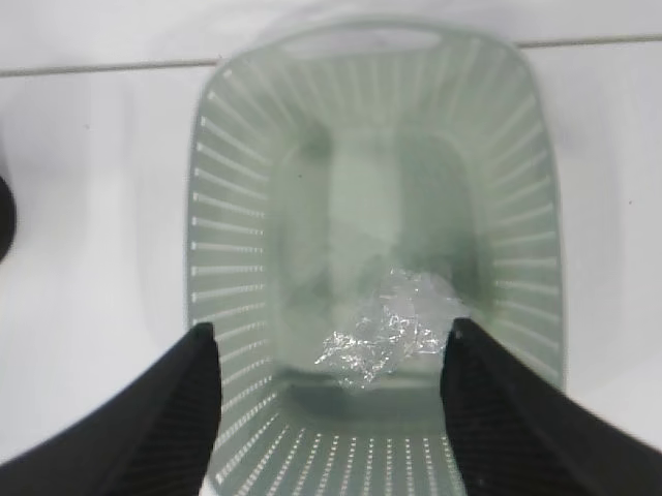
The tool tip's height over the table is 184 millimeters.
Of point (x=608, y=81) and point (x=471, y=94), point (x=608, y=81) is lower.
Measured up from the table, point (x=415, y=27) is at 0 millimeters.
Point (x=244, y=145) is 31 millimeters above the table.
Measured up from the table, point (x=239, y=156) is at 32 millimeters.
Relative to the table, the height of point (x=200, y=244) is 63 millimeters.
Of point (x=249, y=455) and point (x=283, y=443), point (x=249, y=455) is higher.
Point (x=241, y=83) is 60 millimeters above the table.
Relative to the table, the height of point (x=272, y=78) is 53 millimeters.
